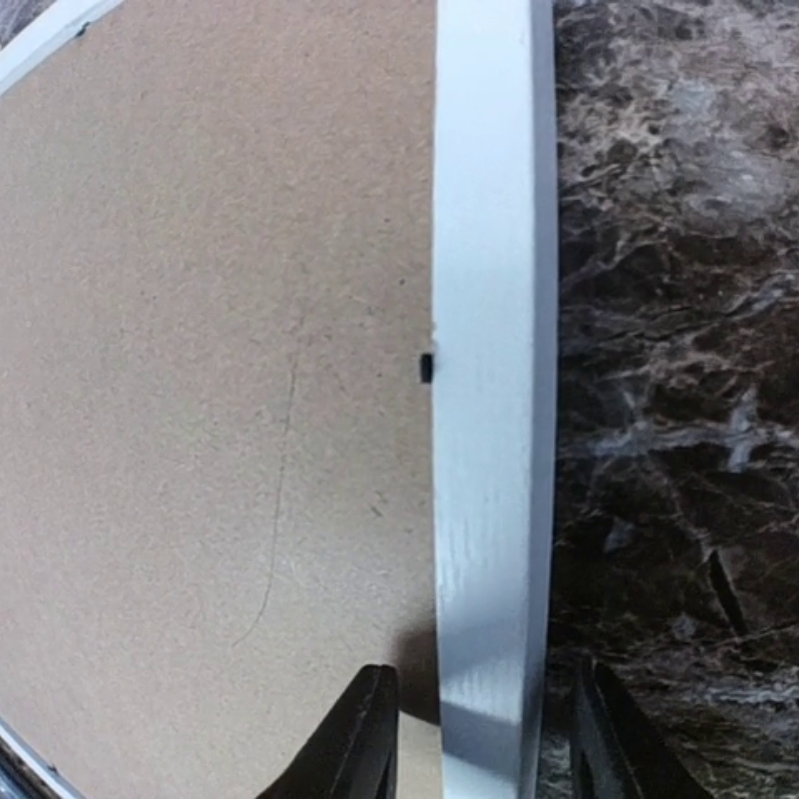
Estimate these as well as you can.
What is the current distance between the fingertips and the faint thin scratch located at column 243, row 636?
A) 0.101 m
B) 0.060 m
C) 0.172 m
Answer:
B)
